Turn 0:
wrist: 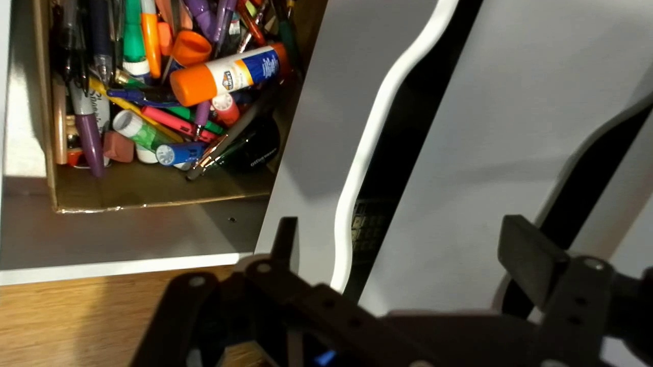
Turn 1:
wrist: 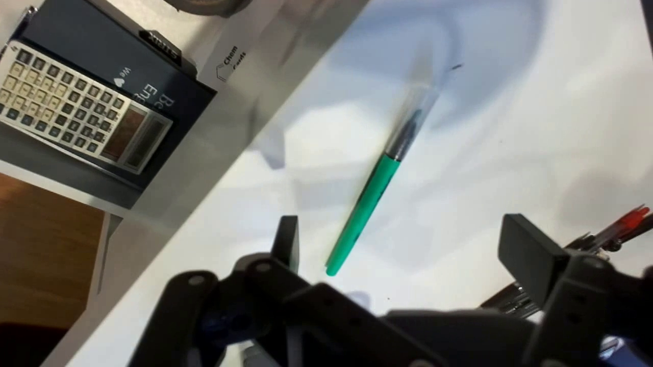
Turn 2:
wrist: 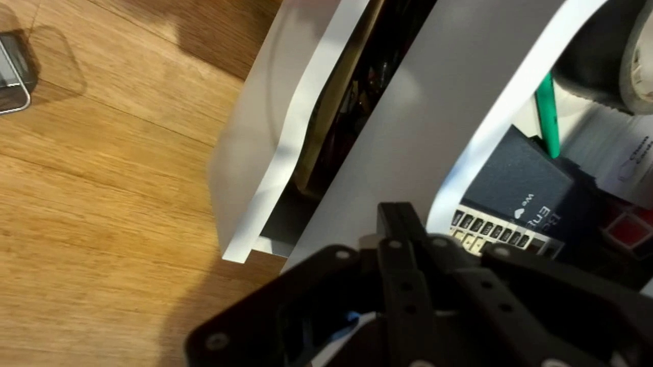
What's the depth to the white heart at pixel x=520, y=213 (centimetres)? about 26.9cm
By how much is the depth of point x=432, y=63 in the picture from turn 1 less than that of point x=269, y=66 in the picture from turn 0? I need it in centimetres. 12.1cm
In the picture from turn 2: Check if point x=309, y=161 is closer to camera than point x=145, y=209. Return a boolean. true
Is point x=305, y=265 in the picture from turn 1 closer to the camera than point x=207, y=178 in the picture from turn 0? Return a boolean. true
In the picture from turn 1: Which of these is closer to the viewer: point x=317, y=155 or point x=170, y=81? point x=317, y=155
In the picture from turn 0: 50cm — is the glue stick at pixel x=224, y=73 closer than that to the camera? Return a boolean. true
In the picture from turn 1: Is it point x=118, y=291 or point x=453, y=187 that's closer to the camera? point x=118, y=291
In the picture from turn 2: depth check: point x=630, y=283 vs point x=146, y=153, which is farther point x=146, y=153
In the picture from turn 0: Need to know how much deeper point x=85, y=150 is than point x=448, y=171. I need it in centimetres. about 5.5cm
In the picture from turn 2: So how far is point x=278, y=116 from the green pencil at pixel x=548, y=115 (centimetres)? about 18.8cm
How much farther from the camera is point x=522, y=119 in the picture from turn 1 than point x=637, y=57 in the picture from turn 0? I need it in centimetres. 8.1cm
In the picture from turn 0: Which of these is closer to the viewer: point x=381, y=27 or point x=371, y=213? point x=381, y=27
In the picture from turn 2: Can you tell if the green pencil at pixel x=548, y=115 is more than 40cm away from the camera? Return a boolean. false
